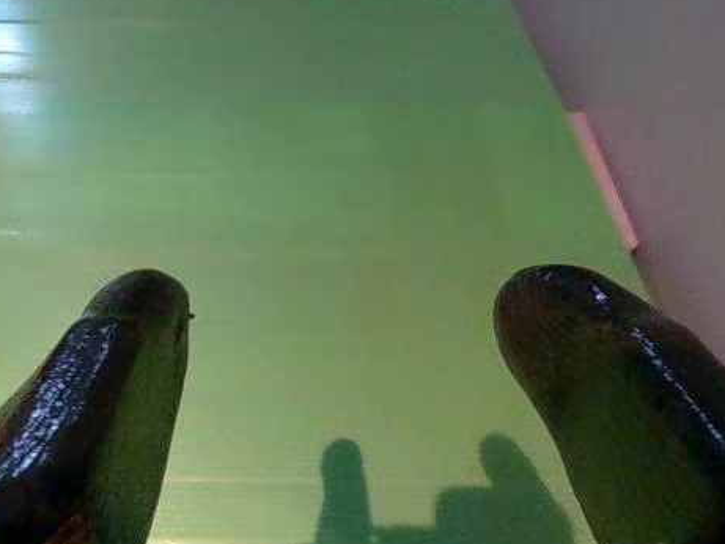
The front-to-back separation from point (669, 345) back to point (228, 296) is 23.1 centimeters.
The z-distance from the camera to point (717, 376) is 7.1 centimeters.
The direct distance between point (675, 338) and point (717, 376) works out to 0.6 centimeters.
From where the picture was taken, point (675, 338) is about 7.6 centimeters away.
As far as I can tell, point (154, 176) is 35.8 centimeters from the camera.
The camera's distance to point (296, 95) is greater than its distance to point (101, 417) by 35.8 centimeters.
